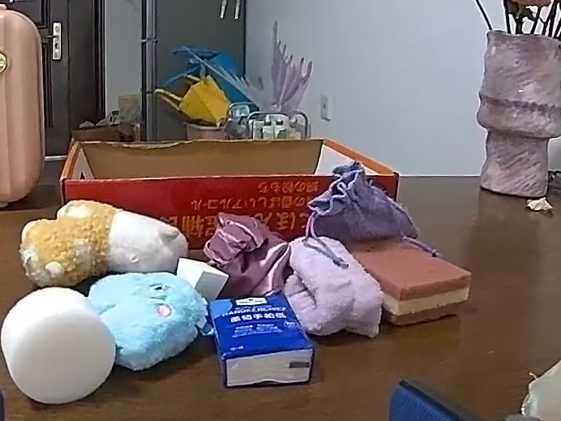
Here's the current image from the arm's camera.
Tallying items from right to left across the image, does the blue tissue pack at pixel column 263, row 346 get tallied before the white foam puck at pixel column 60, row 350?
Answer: yes
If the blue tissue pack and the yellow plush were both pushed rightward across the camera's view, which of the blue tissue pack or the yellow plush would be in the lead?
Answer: the blue tissue pack
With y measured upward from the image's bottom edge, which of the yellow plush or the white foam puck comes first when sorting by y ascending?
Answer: the white foam puck
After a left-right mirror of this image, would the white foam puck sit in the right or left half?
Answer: right
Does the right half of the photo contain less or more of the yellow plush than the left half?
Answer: less
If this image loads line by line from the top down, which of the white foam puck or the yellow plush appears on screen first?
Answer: the yellow plush
